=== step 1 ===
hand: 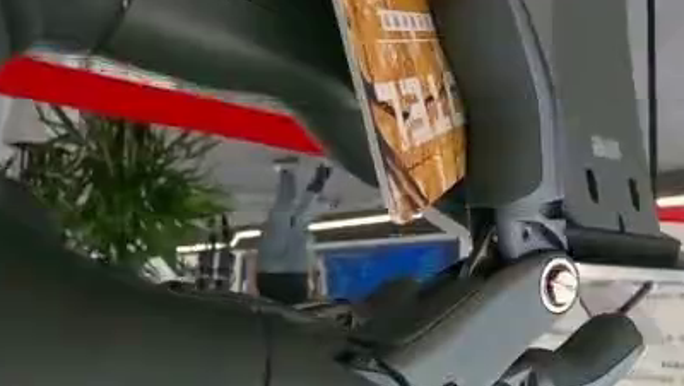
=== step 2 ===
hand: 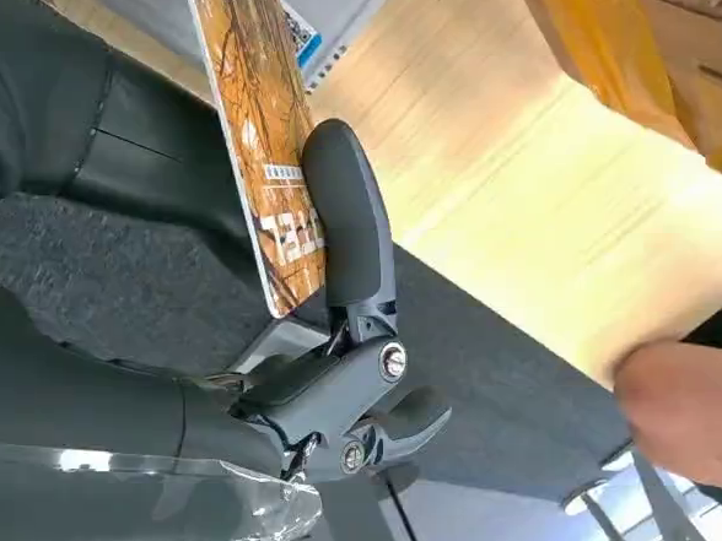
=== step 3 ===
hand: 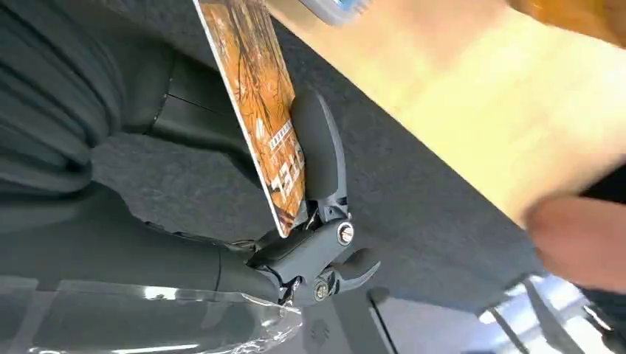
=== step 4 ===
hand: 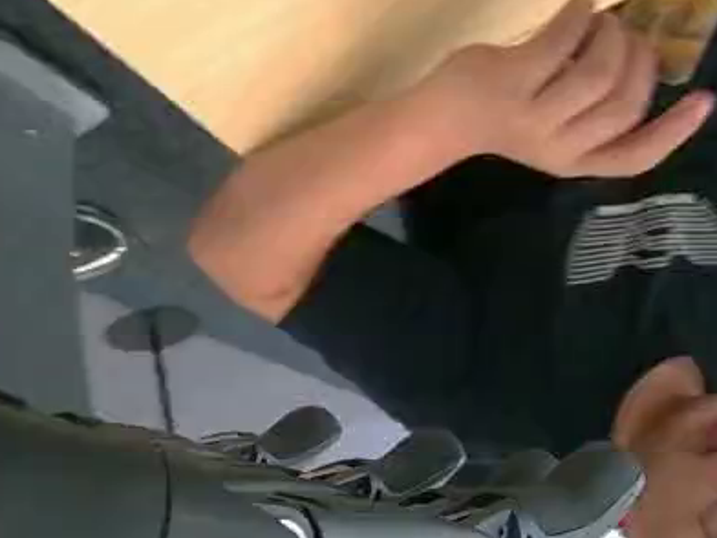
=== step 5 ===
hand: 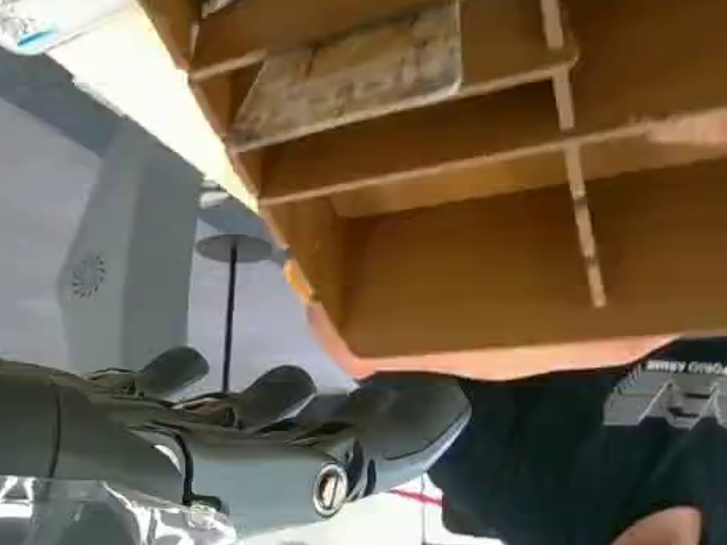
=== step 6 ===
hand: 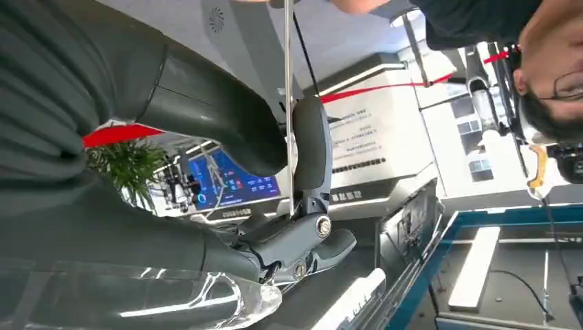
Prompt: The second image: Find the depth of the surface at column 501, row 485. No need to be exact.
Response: Maybe 10 feet.

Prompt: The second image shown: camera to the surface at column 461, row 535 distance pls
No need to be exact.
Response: Roughly 10 feet.

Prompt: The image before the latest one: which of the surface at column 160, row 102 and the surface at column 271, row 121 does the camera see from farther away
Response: The more distant is the surface at column 160, row 102.

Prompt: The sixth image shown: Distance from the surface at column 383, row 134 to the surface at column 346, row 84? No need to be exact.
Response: I'd say 4 feet.

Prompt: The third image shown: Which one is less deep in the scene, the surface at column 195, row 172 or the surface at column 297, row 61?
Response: It looks like the surface at column 297, row 61 is nearer.

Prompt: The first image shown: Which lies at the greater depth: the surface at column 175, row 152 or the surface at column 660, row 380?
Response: The more distant is the surface at column 660, row 380.

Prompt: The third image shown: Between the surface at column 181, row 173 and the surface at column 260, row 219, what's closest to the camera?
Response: The surface at column 181, row 173 is closest.

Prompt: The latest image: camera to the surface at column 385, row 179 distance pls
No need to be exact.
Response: It's roughly 17 feet from the lens.

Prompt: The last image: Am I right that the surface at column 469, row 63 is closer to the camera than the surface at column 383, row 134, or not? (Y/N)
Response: Y.

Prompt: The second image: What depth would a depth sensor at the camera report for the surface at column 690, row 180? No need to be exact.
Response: 1 foot from the camera.

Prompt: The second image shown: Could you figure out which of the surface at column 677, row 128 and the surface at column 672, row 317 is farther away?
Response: Farther: the surface at column 672, row 317

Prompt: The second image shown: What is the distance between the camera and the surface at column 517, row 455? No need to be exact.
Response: Roughly 9 feet.

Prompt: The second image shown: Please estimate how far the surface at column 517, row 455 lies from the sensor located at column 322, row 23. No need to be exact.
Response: Looks like 9 feet.

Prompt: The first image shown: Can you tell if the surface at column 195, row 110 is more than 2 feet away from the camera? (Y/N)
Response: Y.

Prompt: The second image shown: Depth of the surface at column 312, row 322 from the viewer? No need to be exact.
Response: Depth: 5 feet.

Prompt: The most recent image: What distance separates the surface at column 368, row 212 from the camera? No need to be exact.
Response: Roughly 18 feet.

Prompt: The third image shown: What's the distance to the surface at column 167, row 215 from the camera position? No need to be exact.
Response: Maybe 4 feet.

